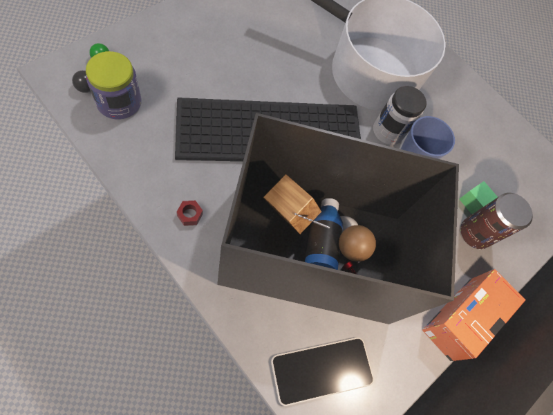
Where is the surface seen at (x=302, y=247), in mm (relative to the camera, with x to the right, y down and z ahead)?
(46, 71, 793)

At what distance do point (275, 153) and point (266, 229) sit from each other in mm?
151

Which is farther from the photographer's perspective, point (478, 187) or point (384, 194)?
point (478, 187)

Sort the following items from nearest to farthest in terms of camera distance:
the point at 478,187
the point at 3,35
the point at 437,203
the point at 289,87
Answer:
the point at 437,203, the point at 478,187, the point at 289,87, the point at 3,35

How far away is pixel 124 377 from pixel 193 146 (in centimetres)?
91.6

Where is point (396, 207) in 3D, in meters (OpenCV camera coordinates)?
(0.213, -0.001, 0.798)

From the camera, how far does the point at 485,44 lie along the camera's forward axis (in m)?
2.162

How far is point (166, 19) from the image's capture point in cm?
94.5

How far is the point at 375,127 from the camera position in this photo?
89.8cm

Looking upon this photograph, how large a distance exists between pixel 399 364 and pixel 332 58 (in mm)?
629

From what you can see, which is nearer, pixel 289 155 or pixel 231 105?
pixel 289 155

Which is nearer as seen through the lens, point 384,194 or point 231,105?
point 384,194

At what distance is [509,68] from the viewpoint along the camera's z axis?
83.66 inches

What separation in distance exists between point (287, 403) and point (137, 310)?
918 mm

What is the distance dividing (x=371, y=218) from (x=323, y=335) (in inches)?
9.23

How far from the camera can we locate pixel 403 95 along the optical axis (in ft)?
2.677

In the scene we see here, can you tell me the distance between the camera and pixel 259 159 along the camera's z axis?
0.738 meters

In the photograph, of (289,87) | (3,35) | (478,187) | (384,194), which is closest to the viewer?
(384,194)

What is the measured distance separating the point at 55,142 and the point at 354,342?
4.576 ft

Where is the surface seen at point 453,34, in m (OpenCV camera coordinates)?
(0.852, -0.829, 2.156)

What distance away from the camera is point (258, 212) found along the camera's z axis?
2.646ft

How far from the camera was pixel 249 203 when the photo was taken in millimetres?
810

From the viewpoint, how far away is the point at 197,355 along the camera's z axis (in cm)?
144.8
